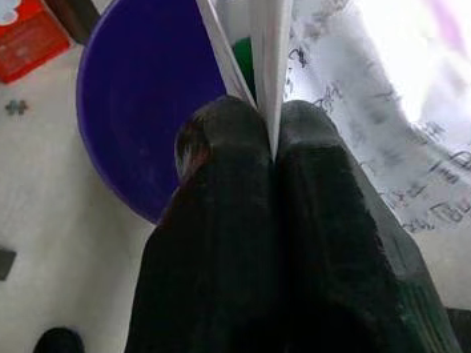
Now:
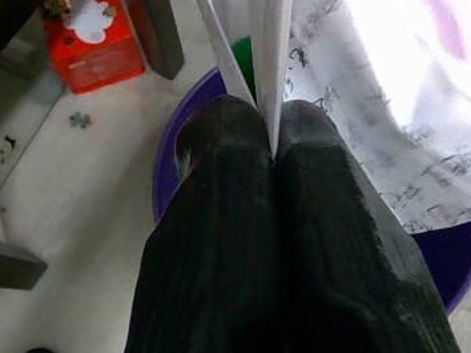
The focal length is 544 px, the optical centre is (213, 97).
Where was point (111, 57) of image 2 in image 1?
[30, 37]
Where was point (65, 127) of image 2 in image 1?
[3, 117]
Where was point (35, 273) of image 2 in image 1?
[5, 262]
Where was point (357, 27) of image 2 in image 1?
moved
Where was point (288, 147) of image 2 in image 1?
on the gripper
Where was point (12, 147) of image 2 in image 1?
out of view
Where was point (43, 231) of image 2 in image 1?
[4, 221]
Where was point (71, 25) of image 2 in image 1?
out of view
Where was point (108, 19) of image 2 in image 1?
out of view
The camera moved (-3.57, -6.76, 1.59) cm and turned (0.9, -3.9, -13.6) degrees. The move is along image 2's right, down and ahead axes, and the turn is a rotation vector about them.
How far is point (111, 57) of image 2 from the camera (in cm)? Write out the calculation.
Same point in image 1: (30, 37)
Lens distortion: small
With the camera's turn undone = (30, 37) rotated by (-0.9, 3.9, 13.6) degrees = (88, 10)
Shift in y = 10 - 57 = -47 px
Pixels from centre = 10 - 97 = -87 px
Depth = (focal length * move down - pixels from centre * move ahead) / shift = (544 * (-6.76) - (-87) * 1.59) / (-47) = (-3677.44 - (-138.33)) / (-47) = -3539.11 / (-47) = 75.3 cm
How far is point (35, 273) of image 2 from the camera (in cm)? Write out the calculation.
Same point in image 1: (5, 262)
Lens distortion: small
With the camera's turn undone = (5, 262) rotated by (-0.9, 3.9, 13.6) degrees = (12, 219)
Shift in y = 219 - 273 = -54 px
Pixels from centre = 219 - 97 = 122 px
Depth = (focal length * move down - pixels from centre * move ahead) / shift = (544 * (-6.76) - 122 * 1.59) / (-54) = (-3677.44 - 193.98) / (-54) = -3871.42 / (-54) = 71.7 cm
